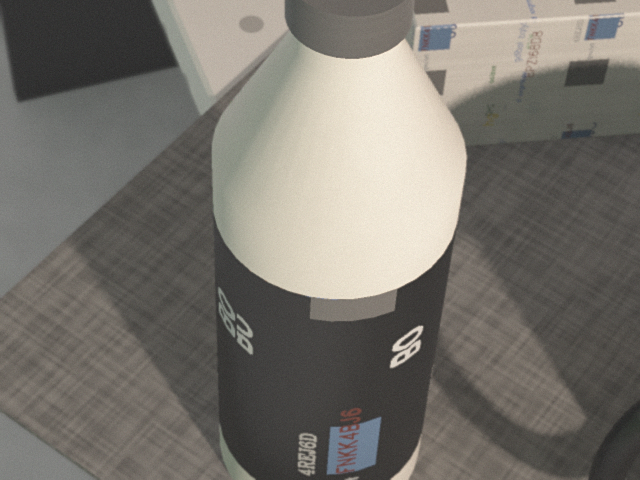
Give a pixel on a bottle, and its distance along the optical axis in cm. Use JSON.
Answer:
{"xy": [332, 247], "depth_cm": 37.3}

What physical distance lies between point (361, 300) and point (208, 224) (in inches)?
6.90

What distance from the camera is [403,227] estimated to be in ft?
1.230

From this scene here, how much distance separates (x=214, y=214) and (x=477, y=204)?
0.184 meters

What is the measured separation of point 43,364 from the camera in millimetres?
516

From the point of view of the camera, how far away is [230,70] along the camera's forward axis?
0.610m

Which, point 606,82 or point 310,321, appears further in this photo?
point 606,82

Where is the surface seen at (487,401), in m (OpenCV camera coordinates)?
(0.056, 0.054, 0.513)

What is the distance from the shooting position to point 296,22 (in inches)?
13.66

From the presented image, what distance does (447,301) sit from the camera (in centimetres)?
53.9

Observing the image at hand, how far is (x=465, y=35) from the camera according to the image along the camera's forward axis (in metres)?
0.538

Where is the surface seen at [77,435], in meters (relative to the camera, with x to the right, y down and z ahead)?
(-0.079, 0.064, 0.499)

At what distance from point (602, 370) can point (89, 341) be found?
0.175 metres

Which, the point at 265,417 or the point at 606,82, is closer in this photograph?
the point at 265,417

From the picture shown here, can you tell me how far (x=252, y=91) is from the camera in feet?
1.236

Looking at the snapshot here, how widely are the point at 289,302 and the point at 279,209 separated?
0.032 m

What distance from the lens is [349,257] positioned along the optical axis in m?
0.376

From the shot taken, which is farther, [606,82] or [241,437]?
[606,82]
